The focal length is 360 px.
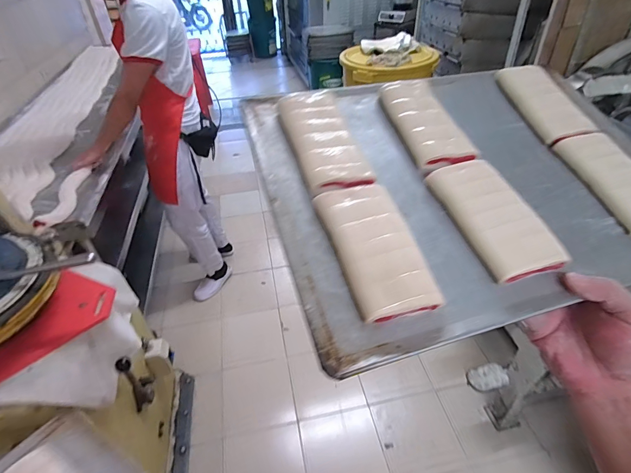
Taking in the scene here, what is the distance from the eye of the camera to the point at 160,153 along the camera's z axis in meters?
1.529

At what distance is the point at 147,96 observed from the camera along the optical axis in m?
1.409

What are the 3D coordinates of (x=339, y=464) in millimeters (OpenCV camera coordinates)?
(92, 852, 1342)

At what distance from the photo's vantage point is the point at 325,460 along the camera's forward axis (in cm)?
135.3

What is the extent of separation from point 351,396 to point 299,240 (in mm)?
1382

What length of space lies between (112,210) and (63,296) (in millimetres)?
990

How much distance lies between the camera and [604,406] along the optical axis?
12.47 inches

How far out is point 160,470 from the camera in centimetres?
125.5

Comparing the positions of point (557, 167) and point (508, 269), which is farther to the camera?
point (557, 167)

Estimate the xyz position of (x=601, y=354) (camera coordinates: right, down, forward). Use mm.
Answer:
(248, 102, 311)

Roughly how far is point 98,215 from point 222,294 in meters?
0.823

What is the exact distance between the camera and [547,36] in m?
1.497

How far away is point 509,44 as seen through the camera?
1.472 metres

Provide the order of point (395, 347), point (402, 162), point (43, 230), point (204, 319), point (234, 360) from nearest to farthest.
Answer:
point (395, 347), point (402, 162), point (43, 230), point (234, 360), point (204, 319)

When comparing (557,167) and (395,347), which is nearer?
(395,347)

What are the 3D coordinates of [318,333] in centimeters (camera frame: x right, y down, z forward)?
(0.3, 7.4, 27.5)

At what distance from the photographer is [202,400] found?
154.2 centimetres

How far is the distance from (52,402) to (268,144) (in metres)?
0.810

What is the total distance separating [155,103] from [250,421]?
4.392ft

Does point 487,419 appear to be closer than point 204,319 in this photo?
Yes

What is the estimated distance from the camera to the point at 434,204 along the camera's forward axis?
36.5cm

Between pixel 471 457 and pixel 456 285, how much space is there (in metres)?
1.392

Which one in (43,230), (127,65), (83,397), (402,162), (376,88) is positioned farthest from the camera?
(127,65)
